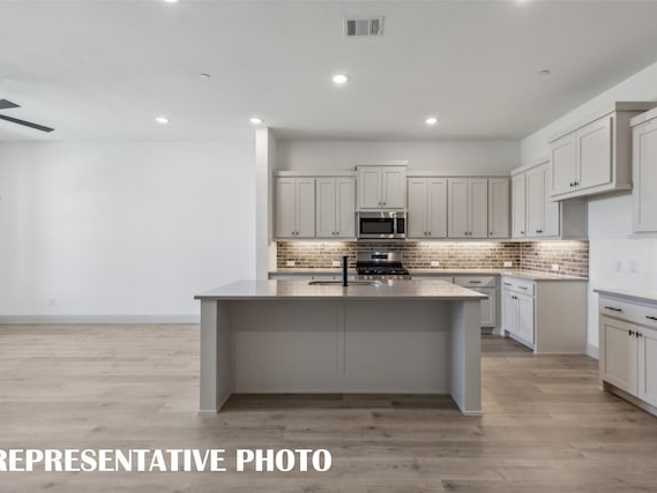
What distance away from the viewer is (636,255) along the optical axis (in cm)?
380

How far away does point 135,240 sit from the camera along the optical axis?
6.52m

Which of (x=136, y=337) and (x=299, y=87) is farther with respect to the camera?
(x=136, y=337)

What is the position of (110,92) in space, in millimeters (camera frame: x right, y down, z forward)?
(-2369, -1671, 4366)

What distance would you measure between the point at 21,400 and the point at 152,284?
3.18 m

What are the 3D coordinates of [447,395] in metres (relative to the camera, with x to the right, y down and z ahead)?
(1.03, 1.29, 3.39)

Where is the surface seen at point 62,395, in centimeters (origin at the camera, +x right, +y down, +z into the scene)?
(-230, 129, 349)

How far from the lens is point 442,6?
270 cm

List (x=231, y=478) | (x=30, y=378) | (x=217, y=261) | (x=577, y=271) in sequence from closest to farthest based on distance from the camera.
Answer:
(x=231, y=478), (x=30, y=378), (x=577, y=271), (x=217, y=261)

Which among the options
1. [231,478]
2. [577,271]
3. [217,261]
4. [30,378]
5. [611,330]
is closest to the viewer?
[231,478]

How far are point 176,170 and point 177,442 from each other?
190 inches

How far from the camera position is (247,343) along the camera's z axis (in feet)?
11.4

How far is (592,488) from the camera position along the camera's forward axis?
2.08m

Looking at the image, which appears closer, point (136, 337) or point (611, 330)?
point (611, 330)

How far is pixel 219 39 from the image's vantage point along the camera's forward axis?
3.19 metres

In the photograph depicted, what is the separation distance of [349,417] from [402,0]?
299 centimetres

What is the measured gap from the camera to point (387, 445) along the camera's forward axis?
256 centimetres

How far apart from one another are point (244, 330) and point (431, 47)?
113 inches

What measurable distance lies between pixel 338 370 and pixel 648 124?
10.9ft

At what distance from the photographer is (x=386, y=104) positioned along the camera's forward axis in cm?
458

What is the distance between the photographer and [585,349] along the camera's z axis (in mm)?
4622

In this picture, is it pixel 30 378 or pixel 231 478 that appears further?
pixel 30 378

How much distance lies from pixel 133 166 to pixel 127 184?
0.97 feet
